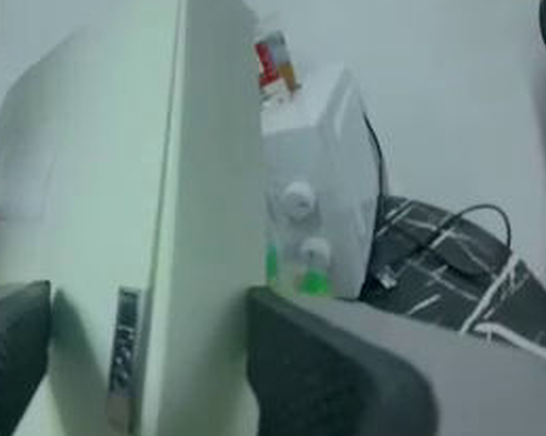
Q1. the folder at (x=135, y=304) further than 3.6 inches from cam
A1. nope

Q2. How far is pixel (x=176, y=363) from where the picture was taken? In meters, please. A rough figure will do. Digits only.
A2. 0.07

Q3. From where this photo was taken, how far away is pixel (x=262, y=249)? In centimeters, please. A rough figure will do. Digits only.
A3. 10

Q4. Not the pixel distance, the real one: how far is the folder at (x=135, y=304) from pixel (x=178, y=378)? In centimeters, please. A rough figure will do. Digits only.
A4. 2

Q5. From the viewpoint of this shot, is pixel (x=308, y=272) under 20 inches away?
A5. yep

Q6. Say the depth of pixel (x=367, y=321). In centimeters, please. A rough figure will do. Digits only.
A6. 7

